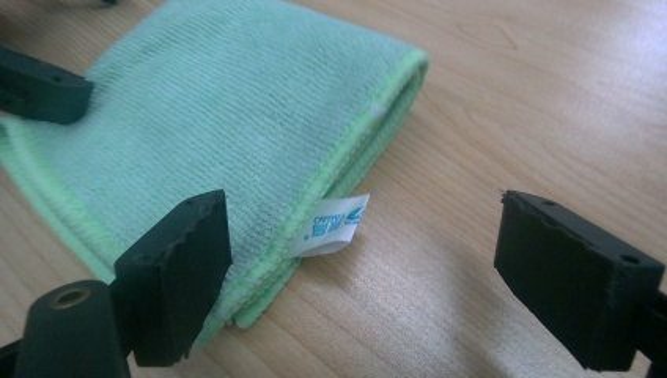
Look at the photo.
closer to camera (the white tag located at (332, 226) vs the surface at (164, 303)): The surface at (164, 303).
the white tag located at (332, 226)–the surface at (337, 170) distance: 15 mm.
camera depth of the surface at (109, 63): 139 mm.
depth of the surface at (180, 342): 65 mm.
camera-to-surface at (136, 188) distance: 108 mm.
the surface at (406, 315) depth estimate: 107 mm.
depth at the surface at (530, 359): 100 mm.
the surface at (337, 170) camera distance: 95 mm.
